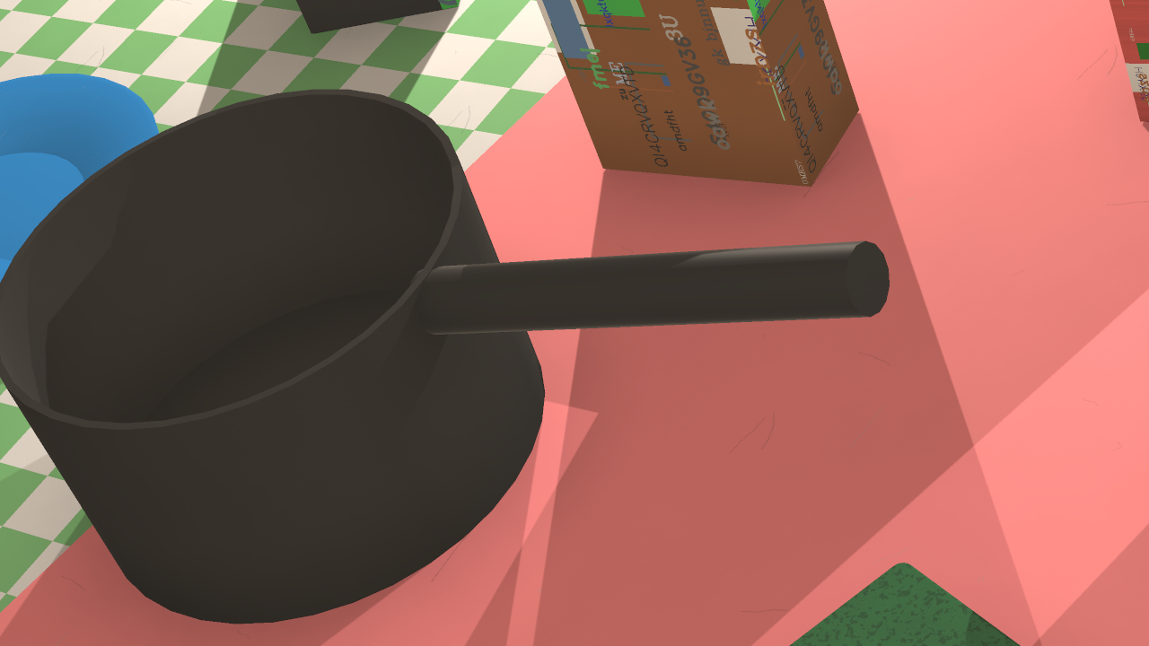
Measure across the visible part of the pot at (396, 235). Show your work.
Physical size ≈ 15.5 cm
Opposite edges: (314, 89), (524, 463)
Size in pixels = √((524 - 314)² + (463 - 89)²) = 429 px
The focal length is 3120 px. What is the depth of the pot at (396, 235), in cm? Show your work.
Depth = focal length · physical size / size in pixels = 3120 · 15.5 / 429 = 112.7 cm
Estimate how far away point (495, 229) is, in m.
1.170
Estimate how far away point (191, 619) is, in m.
1.059
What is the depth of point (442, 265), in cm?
100.8
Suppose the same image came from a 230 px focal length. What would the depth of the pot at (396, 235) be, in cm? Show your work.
Depth = focal length · physical size / size in pixels = 230 · 15.5 / 429 = 8.3 cm
